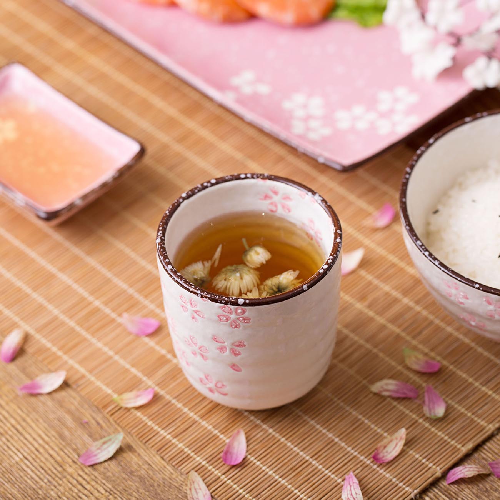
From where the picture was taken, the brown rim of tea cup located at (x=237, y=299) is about 40.5 cm away.
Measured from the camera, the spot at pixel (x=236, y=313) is 40.9 cm away.
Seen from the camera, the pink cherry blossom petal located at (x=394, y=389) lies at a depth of 47.4 cm.
